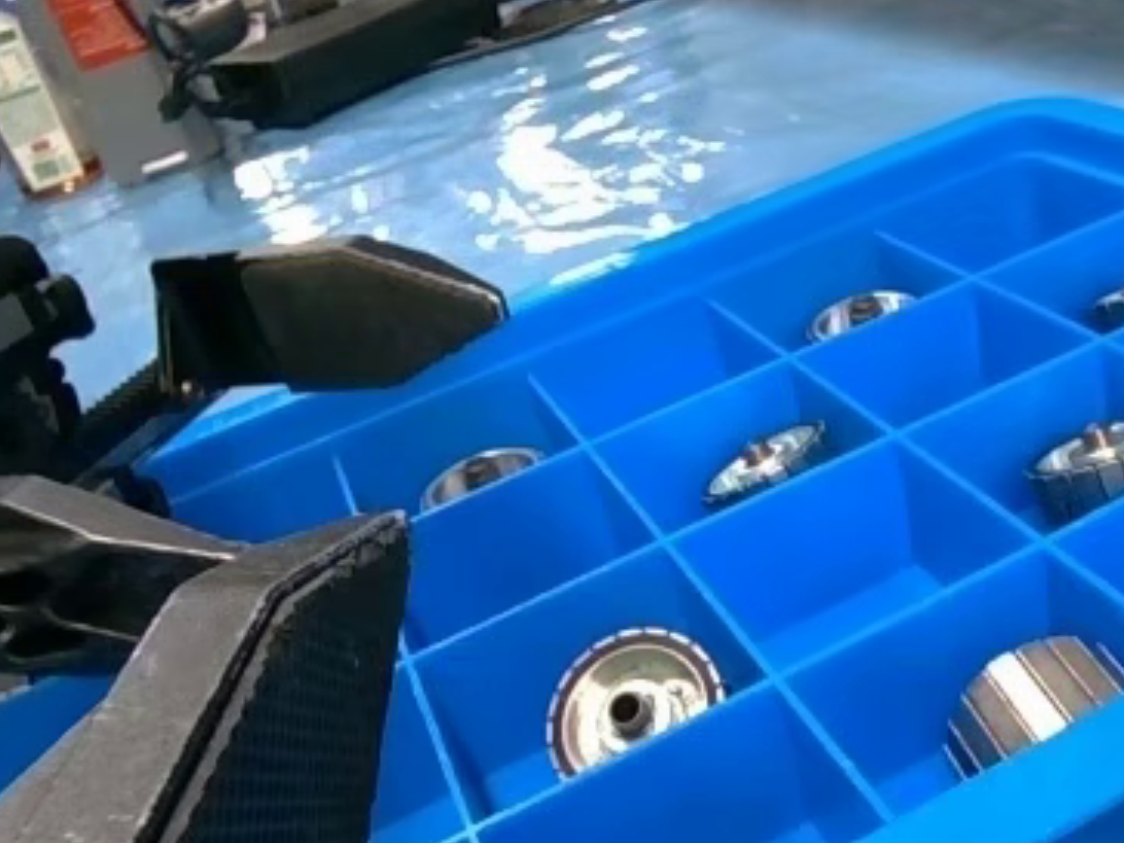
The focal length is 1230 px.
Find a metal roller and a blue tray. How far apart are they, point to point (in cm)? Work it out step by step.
Metal roller: at (1060, 677), depth ≈ 19.3 cm
Blue tray: at (835, 597), depth ≈ 25.6 cm
Offset in the image plane ≈ 2.8 cm
Depth offset = 25.6 − 19.3 = 6.3 cm
Distance = √(offset in the image plane² + depth offset²) = √(2.8² + 6.3²) = 6.9 cm
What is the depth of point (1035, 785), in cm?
14.4
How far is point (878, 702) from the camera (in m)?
0.21
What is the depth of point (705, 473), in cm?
28.6
